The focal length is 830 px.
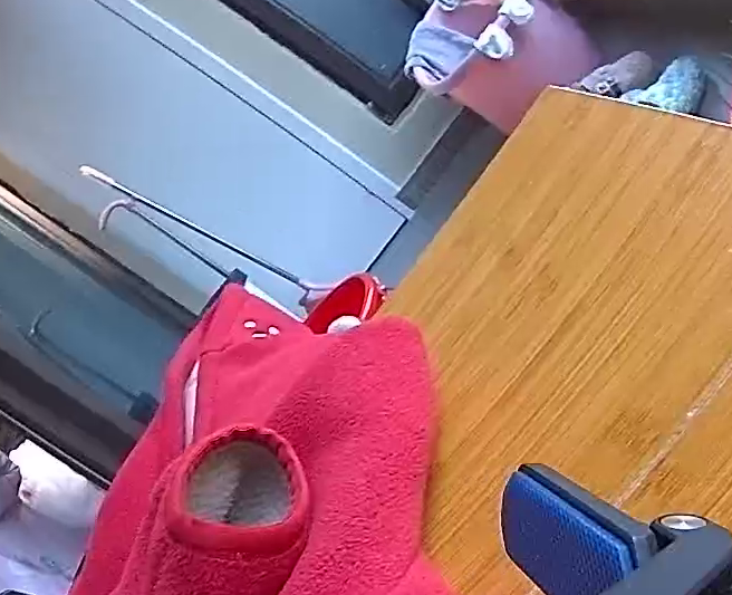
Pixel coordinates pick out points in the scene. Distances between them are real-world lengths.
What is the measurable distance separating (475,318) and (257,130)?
215.9 cm

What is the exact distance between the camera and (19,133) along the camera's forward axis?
2.323 m

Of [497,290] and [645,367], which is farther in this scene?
[497,290]

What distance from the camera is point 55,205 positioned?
7.846ft

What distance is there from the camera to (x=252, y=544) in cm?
22.0

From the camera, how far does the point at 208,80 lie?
2.349 metres

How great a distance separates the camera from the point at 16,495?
2063mm

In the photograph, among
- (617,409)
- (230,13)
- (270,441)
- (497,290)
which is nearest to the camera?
(617,409)

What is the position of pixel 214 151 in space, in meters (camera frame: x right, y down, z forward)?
(-0.441, -0.432, 2.405)

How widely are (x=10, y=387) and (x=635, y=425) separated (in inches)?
64.34

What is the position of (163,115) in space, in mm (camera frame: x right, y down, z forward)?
(-587, -537, 2360)

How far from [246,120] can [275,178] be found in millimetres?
193

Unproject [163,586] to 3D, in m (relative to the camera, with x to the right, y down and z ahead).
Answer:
(-0.054, 0.081, 0.218)

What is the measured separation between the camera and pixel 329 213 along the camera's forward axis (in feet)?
8.187

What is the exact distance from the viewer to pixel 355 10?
93.31 inches

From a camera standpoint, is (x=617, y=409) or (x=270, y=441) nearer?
(x=617, y=409)

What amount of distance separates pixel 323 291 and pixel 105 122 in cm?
81.7

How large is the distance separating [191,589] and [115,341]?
2.213 meters

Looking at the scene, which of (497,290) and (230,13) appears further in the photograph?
(230,13)

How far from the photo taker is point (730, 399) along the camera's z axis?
0.603 feet

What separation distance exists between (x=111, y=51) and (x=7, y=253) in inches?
26.31

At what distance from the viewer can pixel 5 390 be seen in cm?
161.1

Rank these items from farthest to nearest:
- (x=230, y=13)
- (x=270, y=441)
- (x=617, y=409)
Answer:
(x=230, y=13)
(x=270, y=441)
(x=617, y=409)
